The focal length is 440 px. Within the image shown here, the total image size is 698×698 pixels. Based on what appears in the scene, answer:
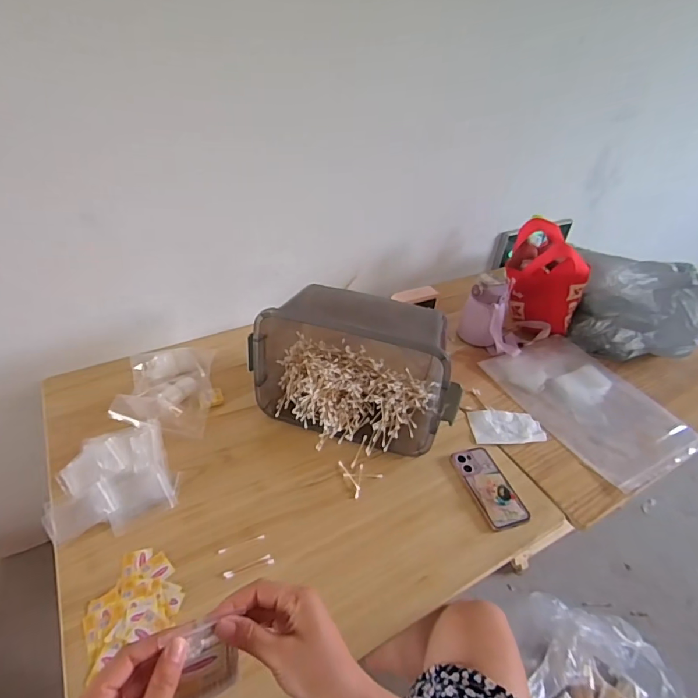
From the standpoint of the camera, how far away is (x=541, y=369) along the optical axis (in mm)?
1124

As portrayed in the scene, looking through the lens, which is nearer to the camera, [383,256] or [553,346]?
[553,346]

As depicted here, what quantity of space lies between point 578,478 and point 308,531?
0.535m

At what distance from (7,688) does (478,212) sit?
1740mm

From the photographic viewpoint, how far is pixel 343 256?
1.241 m

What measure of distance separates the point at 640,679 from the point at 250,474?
1.050m

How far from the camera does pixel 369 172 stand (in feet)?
3.943

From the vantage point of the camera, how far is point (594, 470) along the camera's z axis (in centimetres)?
88.3

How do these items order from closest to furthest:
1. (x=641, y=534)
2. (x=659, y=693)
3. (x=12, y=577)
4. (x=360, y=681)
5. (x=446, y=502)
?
1. (x=360, y=681)
2. (x=446, y=502)
3. (x=659, y=693)
4. (x=12, y=577)
5. (x=641, y=534)

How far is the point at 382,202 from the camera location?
4.118ft

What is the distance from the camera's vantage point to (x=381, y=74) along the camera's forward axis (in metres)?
1.122

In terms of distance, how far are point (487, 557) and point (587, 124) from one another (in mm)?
1615

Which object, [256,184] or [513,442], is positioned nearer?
[513,442]

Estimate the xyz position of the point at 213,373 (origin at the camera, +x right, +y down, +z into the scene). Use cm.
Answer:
(-30.4, 5.5, 99.3)

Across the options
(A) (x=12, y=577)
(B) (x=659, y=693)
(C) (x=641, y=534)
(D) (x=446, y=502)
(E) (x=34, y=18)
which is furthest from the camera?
(C) (x=641, y=534)

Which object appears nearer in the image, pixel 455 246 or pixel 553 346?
pixel 553 346

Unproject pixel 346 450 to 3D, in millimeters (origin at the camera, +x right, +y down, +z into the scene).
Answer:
(-5, 199, 870)

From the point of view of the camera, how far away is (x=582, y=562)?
127.5 centimetres

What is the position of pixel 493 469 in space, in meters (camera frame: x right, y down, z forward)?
(0.280, 0.233, 0.860)

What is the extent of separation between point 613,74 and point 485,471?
1511mm

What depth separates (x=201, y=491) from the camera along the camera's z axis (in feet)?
2.595

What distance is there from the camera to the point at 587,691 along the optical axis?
1012 mm

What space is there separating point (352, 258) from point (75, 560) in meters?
0.926
